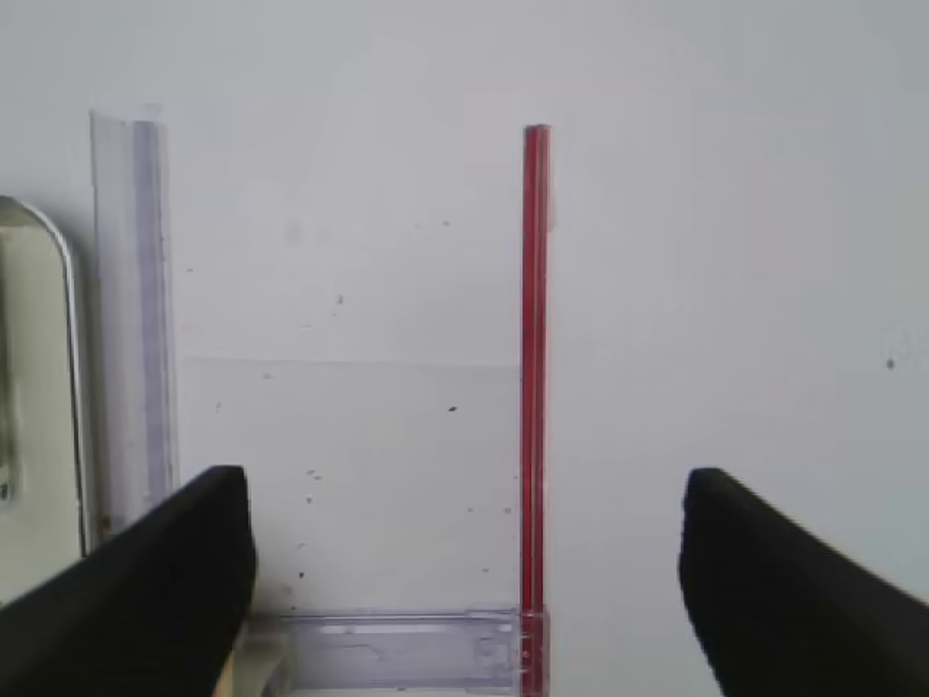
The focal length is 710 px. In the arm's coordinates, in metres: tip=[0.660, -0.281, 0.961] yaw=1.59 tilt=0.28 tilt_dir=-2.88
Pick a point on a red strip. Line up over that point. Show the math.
Red strip: pixel (536, 365)
Where the gripper would land: (494, 358)
Offset right in the image ≈ 0.018 m
Offset up in the image ≈ -0.003 m
Image right, in the arm's axes = (cos(yaw), sin(yaw)) = (cos(1.59), sin(1.59)) = (-0.019, 1.000)
Image up, in the arm's axes = (-sin(yaw), cos(yaw)) = (-1.000, -0.019)
Move = offset right × image right + offset up × image up = 0.018 × (-0.019, 1.000) + (-0.003) × (-1.000, -0.019) = (0.003, 0.018) m
New position = tip + move = (0.660, -0.281) + (0.003, 0.018) = (0.663, -0.263) m
Distance to move = √(0.003² + 0.018²) = 0.018 m
Already lined up (within 0.02 m)? 0.018 < 0.02, so yes
